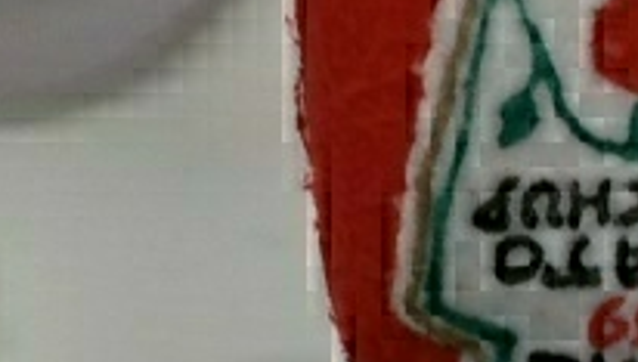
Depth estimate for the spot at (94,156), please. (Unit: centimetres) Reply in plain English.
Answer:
It's 34.4 centimetres away.
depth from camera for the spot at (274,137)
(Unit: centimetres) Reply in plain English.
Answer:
Roughly 34.4 centimetres.
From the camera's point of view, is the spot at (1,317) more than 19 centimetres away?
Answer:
Yes
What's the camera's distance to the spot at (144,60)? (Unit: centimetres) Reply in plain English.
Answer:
About 34.6 centimetres.
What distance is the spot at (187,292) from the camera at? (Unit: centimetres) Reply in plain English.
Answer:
It's roughly 33.3 centimetres from the lens.
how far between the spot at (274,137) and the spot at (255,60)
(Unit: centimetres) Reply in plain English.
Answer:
2.9 centimetres
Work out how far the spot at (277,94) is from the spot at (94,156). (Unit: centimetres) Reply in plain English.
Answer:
Roughly 6.8 centimetres.
